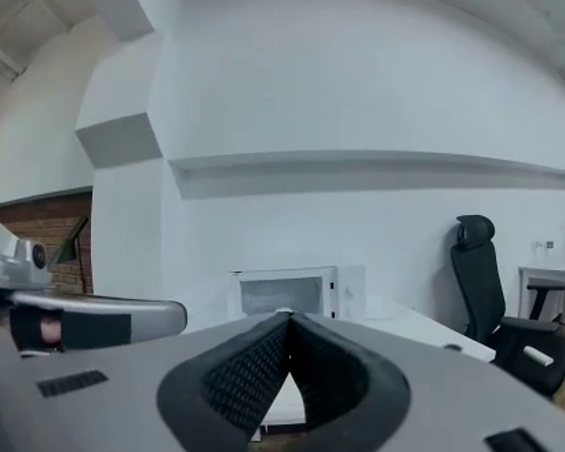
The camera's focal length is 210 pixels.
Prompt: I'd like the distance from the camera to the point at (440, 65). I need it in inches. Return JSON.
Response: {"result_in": 33.1}

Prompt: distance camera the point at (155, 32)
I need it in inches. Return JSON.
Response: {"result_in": 26.4}

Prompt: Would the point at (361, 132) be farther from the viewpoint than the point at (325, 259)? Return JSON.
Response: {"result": false}

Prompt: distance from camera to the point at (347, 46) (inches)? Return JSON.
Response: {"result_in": 33.2}

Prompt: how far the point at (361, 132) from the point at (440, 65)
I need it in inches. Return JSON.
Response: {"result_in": 32.1}

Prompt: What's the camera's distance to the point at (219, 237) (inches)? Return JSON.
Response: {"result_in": 38.0}

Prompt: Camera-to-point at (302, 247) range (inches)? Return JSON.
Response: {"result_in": 37.7}

